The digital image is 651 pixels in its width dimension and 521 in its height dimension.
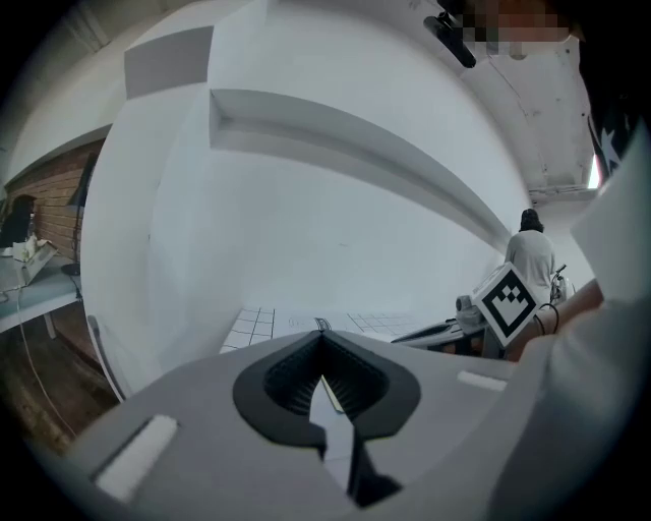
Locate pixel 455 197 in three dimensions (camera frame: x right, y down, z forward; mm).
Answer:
(844, -388, 768)

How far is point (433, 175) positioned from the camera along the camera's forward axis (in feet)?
2.07

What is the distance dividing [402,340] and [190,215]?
677 millimetres

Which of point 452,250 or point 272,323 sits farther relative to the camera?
point 452,250

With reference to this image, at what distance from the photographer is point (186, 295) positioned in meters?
0.45

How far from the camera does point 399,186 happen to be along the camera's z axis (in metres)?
0.66

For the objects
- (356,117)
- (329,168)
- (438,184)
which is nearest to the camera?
(356,117)

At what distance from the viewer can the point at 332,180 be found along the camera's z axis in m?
0.57

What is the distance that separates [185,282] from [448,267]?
52.88 inches

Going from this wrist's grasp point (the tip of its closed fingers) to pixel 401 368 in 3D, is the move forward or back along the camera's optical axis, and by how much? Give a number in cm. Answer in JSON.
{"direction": "back", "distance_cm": 5.3}

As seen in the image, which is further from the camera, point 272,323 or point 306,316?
point 306,316

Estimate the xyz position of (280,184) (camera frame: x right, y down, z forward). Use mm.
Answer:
(-159, -270, 518)

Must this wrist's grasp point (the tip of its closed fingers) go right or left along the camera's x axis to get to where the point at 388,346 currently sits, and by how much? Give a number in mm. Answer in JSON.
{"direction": "right", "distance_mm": 30}

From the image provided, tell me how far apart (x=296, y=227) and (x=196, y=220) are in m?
0.37

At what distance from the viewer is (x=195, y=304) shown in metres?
0.47

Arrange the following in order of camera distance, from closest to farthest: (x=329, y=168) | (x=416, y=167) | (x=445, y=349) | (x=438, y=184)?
(x=445, y=349), (x=329, y=168), (x=416, y=167), (x=438, y=184)

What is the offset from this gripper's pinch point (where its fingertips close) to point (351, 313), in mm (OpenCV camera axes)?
(112, 188, 525)

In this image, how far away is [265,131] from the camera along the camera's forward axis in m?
0.48

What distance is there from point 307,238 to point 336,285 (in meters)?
0.22

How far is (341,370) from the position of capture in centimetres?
8.2

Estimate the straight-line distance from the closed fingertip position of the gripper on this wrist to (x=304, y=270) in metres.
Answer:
0.47

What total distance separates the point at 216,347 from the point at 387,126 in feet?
3.58

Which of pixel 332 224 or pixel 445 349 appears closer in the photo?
pixel 445 349

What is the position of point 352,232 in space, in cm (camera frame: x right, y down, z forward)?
(11.7, -10.5, 61.1)

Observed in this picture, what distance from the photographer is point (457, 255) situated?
0.84 metres

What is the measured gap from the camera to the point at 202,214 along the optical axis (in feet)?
1.49

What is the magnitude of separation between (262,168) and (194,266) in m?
0.44
